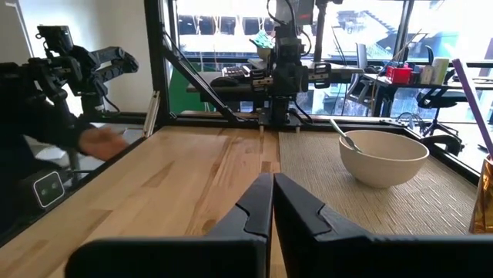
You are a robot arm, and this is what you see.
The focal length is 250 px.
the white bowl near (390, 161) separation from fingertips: 14.4 inches.
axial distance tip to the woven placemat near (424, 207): 9.7 inches.
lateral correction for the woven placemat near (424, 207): Right.
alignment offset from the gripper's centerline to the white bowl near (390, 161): 8.5 inches right, then 4.6 inches down.
